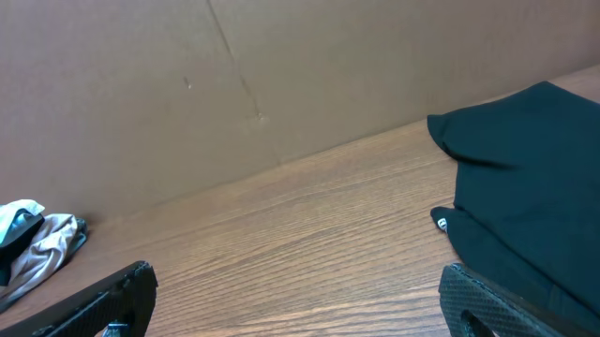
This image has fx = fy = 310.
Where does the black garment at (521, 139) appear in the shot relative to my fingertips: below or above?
above
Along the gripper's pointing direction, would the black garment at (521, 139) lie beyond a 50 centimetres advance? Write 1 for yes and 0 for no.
0
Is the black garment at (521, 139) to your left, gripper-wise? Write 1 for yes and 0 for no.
0
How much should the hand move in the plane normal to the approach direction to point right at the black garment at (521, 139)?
right: 29.5 centimetres / down: 6.1 centimetres
